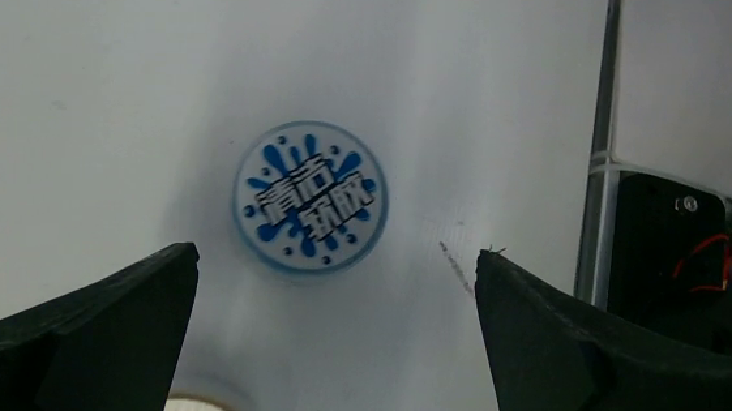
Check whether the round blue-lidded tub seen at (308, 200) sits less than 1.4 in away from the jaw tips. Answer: No
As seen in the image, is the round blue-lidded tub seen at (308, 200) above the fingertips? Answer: Yes
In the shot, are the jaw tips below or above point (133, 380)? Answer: Above
